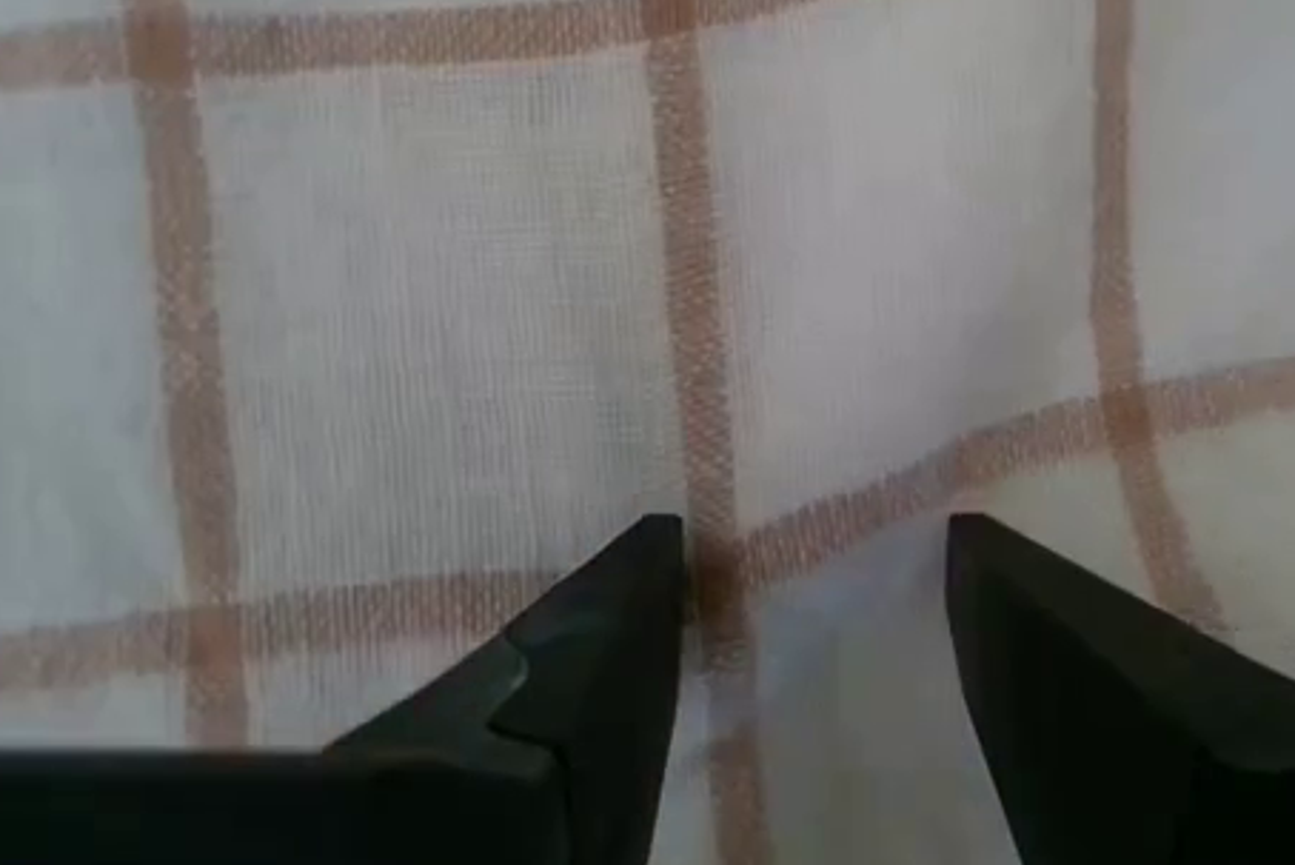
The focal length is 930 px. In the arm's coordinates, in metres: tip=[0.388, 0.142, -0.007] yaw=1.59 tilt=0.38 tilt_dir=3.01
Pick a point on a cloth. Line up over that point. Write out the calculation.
Cloth: at (412, 238)
Where the gripper would land: (822, 574)
Error right in the picture ~ -0.047 m
Error up in the picture ~ 0.039 m
Picture right, in the arm's axes = (cos(yaw), sin(yaw)) = (cos(1.59), sin(1.59)) = (-0.019, 1.000)
Picture up, in the arm's axes = (-sin(yaw), cos(yaw)) = (-1.000, -0.019)
Move = error right * picture right + error up * picture up = -0.047 * (-0.019, 1.000) + 0.039 * (-1.000, -0.019) = (-0.038, -0.048) m
New position = tip + move = (0.388, 0.142) + (-0.038, -0.048) = (0.350, 0.094) m
Length of the move = sqrt((-0.038)**2 + (-0.048)**2) = 0.061 m
Already lined up (within 0.02 m)? 0.061 >= 0.02, so no
